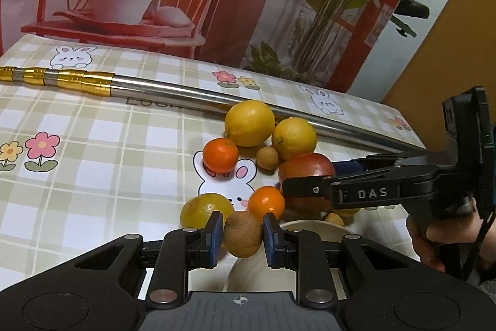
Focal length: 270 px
Looking at the small brown round fruit located at (266, 157) and the bright orange mandarin located at (266, 199), the camera sits closer to the bright orange mandarin.
A gripper closing on the small brown round fruit located at (266, 157) needs an opening of about 3 centimeters.
